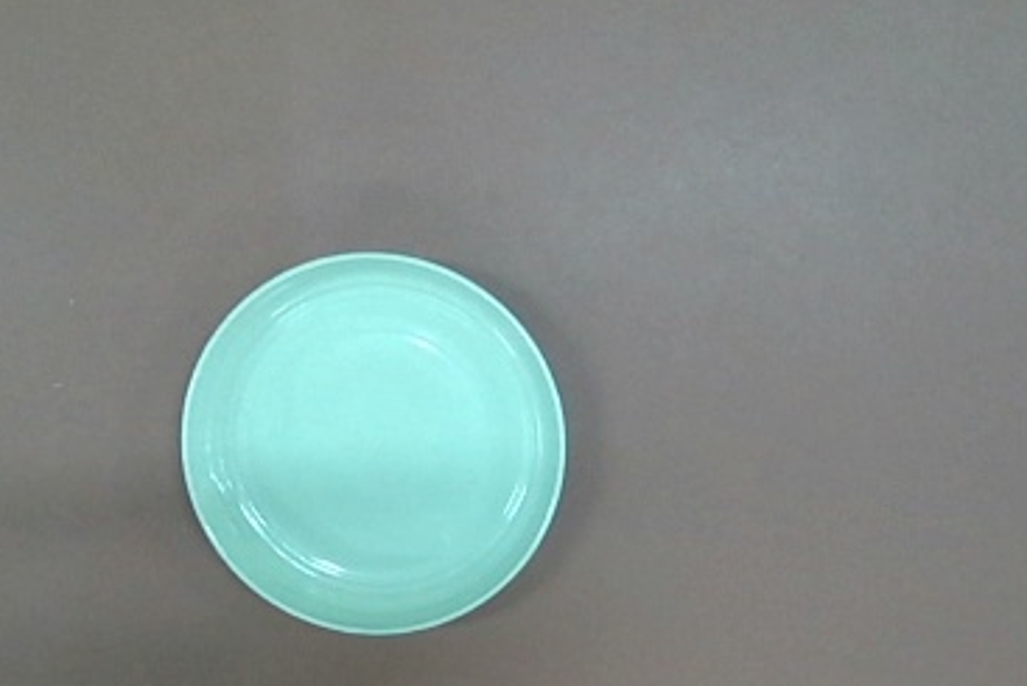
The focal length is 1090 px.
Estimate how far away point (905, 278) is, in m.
0.564
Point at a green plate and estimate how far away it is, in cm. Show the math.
Position in the image: (370, 441)
Edge pixels: (180, 443), (566, 443)
Size in the image = 566 − 180 = 386 px
Physical size ≈ 19.9 cm
Depth = focal length × physical size ÷ size in the image = 1090 × 19.9 ÷ 386 = 56.2 cm
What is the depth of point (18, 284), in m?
0.571
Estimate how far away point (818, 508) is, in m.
0.586
